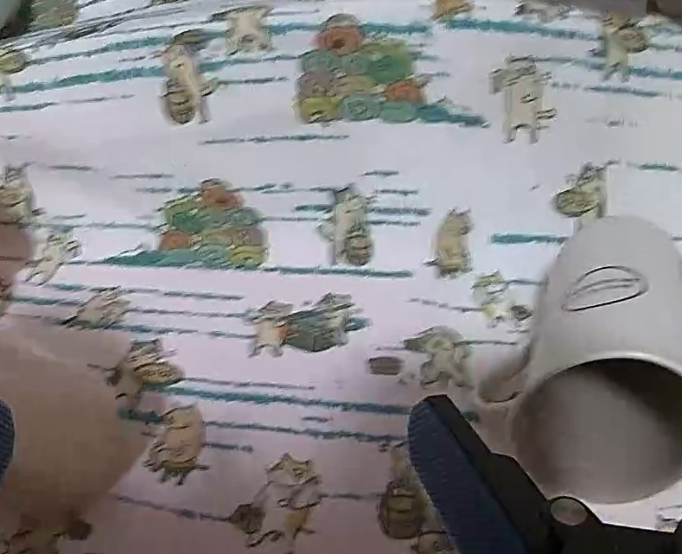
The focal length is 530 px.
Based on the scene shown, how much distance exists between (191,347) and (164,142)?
0.13 m

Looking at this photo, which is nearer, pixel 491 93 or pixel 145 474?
pixel 145 474

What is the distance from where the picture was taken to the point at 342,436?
0.23 meters

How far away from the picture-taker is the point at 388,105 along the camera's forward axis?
0.29 metres

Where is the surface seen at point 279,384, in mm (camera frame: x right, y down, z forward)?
(-29, 52, 253)

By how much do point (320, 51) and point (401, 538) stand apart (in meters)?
0.24

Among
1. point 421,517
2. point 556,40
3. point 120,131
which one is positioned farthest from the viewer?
point 120,131

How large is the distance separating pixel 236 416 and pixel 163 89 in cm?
19.1

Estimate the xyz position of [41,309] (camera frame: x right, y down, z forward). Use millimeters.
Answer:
(-187, 23, 295)

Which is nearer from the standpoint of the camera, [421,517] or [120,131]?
[421,517]

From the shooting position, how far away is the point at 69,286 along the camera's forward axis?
31.5 centimetres

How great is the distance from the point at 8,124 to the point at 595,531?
372 millimetres

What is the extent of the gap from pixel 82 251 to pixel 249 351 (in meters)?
0.16

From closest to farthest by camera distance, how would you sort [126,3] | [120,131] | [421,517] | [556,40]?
1. [421,517]
2. [556,40]
3. [120,131]
4. [126,3]

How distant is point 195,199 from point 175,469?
0.18m

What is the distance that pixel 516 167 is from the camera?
31.0cm

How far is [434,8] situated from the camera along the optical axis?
268 millimetres

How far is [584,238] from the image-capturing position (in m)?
0.23

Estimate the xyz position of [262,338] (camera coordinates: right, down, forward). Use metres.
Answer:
(-0.041, 0.033, 0.278)

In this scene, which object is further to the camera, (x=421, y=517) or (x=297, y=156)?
(x=297, y=156)

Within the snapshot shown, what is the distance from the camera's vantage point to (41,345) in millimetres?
270

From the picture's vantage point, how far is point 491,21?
0.878 feet

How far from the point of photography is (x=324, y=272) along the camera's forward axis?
32.5cm
